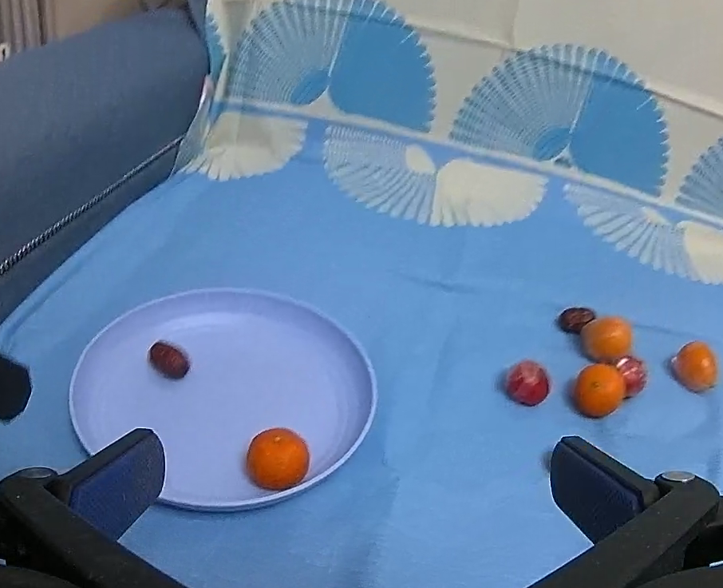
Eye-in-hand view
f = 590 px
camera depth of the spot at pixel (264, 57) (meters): 0.696
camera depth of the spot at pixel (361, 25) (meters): 0.672
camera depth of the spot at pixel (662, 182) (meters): 0.673
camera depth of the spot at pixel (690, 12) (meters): 0.584
